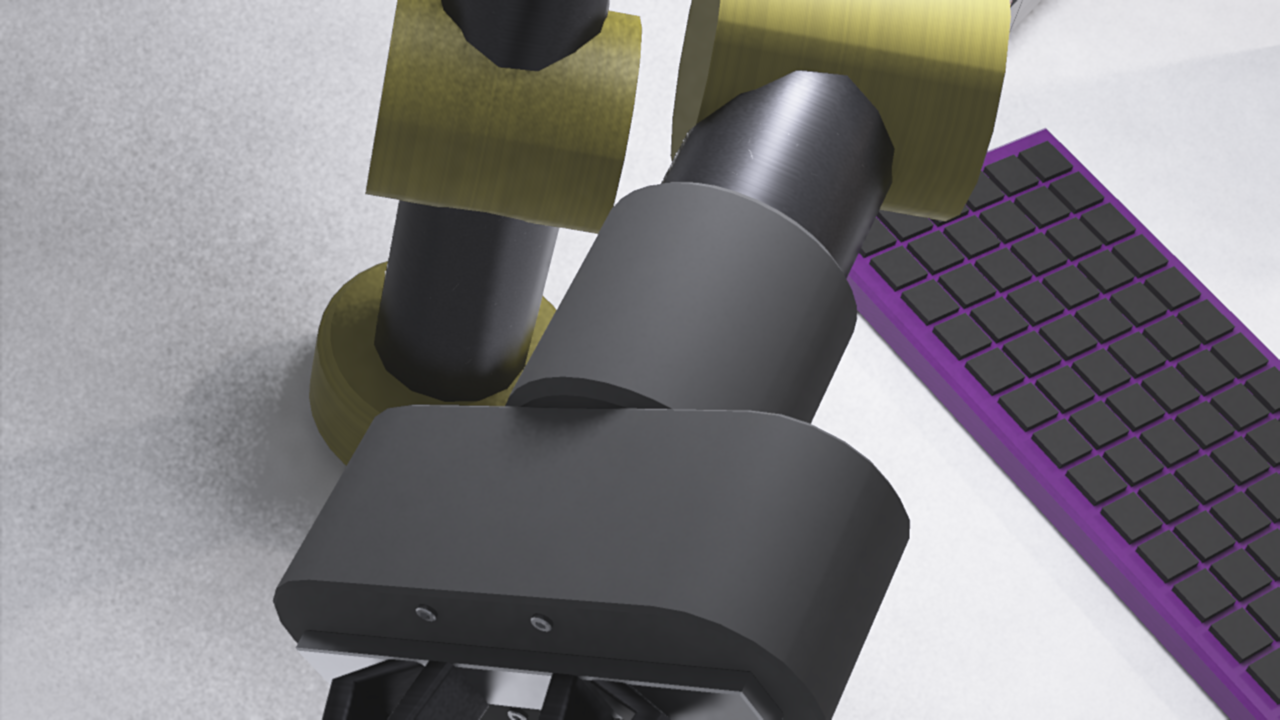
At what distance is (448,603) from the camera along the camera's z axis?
22.57 inches

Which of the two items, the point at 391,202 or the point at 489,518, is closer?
the point at 489,518

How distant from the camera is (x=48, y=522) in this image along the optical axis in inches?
33.08

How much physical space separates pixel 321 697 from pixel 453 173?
0.574ft

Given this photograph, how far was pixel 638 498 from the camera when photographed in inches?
22.06

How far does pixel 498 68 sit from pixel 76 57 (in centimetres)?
28.2

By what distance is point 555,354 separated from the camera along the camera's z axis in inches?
23.60

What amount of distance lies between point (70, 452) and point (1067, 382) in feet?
1.181

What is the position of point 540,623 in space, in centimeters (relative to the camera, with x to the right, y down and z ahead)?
(-2.2, 5.7, 56.0)

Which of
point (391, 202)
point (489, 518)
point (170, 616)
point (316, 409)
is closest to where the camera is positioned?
point (489, 518)

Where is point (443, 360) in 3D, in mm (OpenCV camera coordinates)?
(-65, 0, 847)

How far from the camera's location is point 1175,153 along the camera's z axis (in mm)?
1075

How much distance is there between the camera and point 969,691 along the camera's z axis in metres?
0.869

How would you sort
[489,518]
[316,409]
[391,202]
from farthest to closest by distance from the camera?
[391,202], [316,409], [489,518]

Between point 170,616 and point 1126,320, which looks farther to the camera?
point 1126,320

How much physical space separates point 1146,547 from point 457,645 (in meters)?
0.386

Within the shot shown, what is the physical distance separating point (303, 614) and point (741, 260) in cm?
13.4

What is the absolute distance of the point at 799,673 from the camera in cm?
53.4

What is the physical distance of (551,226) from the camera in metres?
0.816

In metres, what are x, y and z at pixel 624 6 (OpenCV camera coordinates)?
(-0.006, -0.146, 1.067)

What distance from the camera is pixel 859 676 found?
86.4cm

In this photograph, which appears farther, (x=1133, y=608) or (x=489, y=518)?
(x=1133, y=608)

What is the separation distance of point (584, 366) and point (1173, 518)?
0.388 m
